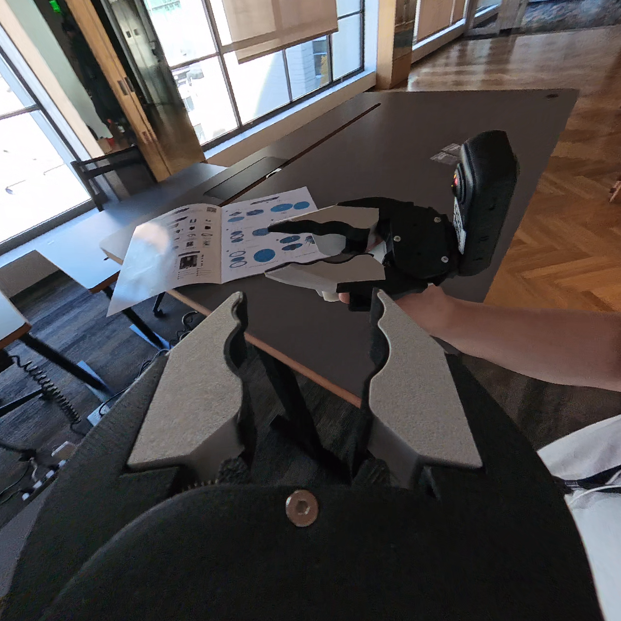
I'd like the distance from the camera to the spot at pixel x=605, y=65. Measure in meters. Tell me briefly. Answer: Somewhere near 4.72 metres.
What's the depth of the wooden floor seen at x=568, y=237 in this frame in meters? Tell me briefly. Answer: It's roughly 2.12 metres from the lens.
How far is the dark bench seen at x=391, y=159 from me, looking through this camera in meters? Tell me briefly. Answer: It's about 0.71 metres away.
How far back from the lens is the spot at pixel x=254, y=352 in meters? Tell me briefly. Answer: 1.82 metres from the camera.
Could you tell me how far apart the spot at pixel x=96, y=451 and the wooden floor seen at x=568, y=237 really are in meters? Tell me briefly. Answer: Looks like 2.96 metres.
